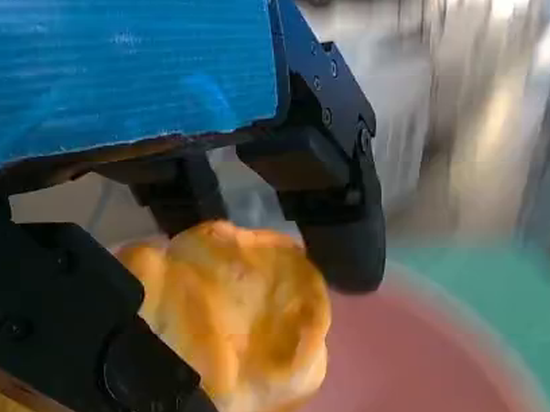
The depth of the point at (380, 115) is 1.48 metres.
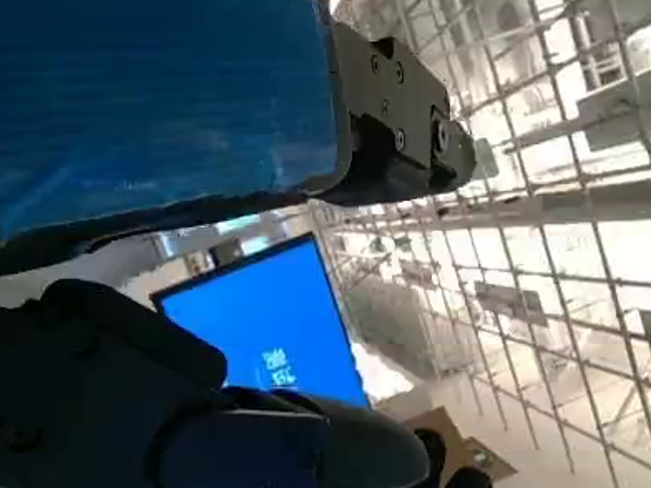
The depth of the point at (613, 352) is 4.00 metres.
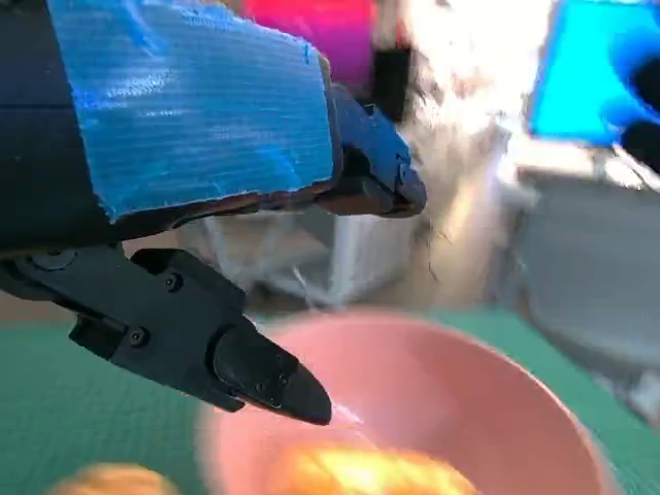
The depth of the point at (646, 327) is 0.98 metres.
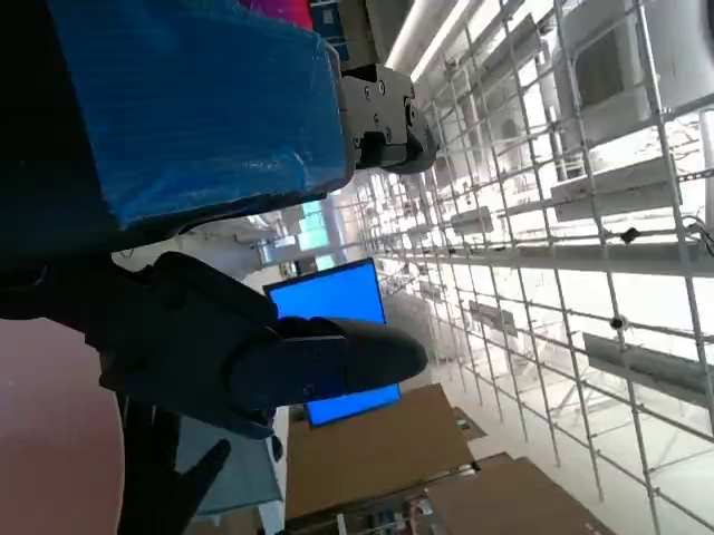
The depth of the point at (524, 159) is 3.91 metres.
